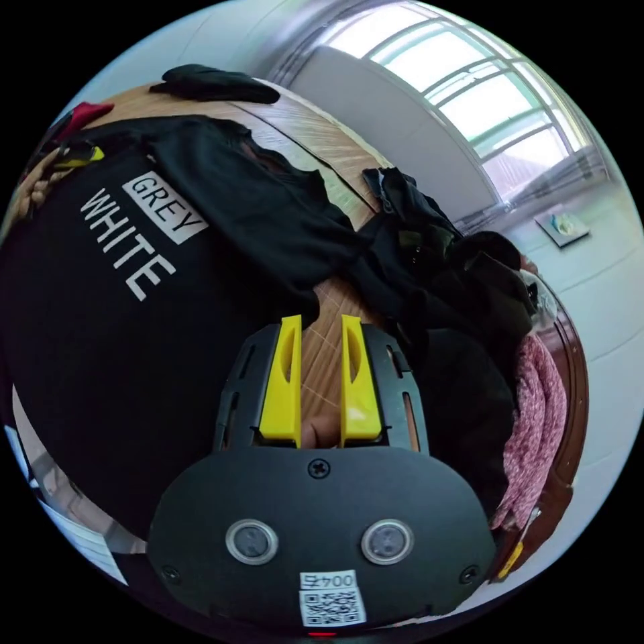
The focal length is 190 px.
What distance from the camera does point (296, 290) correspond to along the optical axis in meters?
0.226

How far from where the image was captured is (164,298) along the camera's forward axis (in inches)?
6.15

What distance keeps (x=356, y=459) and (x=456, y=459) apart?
367 mm

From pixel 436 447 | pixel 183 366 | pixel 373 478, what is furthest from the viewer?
pixel 436 447

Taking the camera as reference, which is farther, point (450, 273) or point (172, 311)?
point (450, 273)

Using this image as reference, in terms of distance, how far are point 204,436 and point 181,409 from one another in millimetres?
35

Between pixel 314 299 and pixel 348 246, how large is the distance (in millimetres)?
159

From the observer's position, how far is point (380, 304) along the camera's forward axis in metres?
0.347

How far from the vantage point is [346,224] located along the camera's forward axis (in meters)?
0.340

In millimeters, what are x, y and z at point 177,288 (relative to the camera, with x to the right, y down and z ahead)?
(-159, -43, 167)

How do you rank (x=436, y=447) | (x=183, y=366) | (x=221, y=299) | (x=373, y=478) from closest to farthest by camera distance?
1. (x=373, y=478)
2. (x=183, y=366)
3. (x=221, y=299)
4. (x=436, y=447)

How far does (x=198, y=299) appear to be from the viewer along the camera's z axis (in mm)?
179

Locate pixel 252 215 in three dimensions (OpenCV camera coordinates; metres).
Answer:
(-0.103, -0.167, 0.239)

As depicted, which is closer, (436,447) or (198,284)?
(198,284)

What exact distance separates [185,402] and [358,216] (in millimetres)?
523

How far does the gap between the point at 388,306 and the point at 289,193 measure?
28.4 centimetres

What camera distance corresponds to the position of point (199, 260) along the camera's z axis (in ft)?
0.617

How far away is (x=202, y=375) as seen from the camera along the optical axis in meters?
0.162

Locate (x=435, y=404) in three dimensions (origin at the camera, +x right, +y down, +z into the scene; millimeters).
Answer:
(183, 123, 253)

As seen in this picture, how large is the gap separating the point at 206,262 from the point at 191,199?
114mm

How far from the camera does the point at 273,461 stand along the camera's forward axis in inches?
1.80

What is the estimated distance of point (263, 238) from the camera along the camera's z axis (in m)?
0.237

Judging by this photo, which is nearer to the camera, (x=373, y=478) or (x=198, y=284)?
(x=373, y=478)
